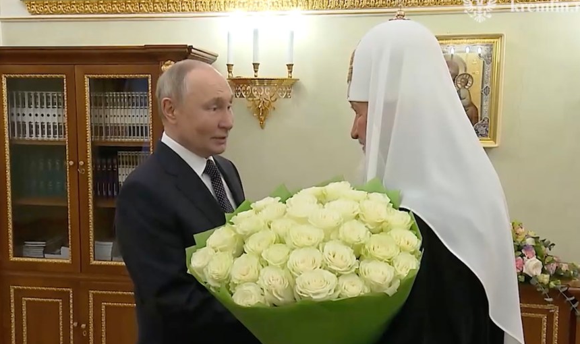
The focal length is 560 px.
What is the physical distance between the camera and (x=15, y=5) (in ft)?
11.3

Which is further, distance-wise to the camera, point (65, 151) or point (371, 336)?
point (65, 151)

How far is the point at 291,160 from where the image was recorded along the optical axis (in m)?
3.27

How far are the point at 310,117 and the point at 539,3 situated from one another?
136cm

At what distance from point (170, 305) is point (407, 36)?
2.71 feet

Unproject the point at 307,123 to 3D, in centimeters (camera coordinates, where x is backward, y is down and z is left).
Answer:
(-323, -28, -10)

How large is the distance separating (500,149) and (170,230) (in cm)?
215

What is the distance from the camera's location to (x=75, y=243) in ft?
10.2

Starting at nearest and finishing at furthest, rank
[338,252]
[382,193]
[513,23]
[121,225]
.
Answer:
[338,252]
[382,193]
[121,225]
[513,23]

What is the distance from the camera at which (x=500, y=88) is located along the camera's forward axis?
298cm

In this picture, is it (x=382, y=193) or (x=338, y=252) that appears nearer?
(x=338, y=252)

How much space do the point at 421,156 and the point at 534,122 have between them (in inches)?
84.9

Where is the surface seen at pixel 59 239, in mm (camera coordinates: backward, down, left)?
(-3188, 378, 1296)

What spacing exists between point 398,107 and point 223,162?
90 cm

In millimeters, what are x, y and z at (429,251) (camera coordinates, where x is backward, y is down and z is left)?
(-1064, 151, -266)

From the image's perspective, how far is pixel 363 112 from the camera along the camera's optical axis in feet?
4.36

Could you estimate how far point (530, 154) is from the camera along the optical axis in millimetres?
3016

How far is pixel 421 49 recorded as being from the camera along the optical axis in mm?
1198

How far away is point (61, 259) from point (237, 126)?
4.04 ft

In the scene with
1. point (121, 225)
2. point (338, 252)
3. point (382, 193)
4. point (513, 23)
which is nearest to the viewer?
point (338, 252)

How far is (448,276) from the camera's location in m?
1.06

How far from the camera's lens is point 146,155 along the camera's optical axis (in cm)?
312
